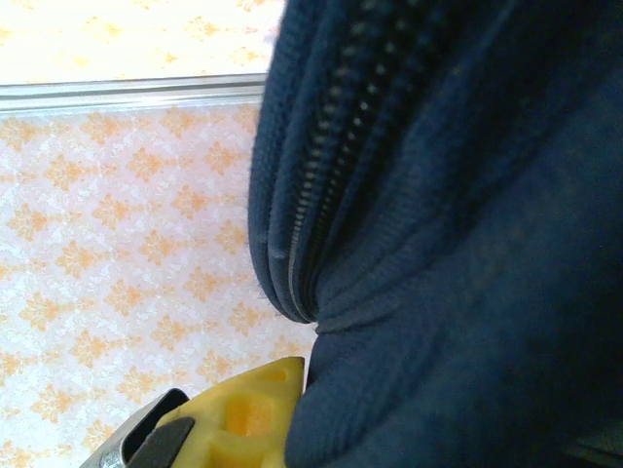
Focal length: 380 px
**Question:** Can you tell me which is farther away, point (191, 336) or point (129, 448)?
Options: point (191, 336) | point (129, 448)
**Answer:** point (191, 336)

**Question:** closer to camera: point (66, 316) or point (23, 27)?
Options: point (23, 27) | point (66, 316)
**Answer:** point (23, 27)

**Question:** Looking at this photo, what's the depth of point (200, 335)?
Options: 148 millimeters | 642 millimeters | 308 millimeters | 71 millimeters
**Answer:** 642 millimeters

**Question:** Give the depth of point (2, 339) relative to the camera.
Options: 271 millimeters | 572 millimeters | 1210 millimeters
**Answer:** 572 millimeters

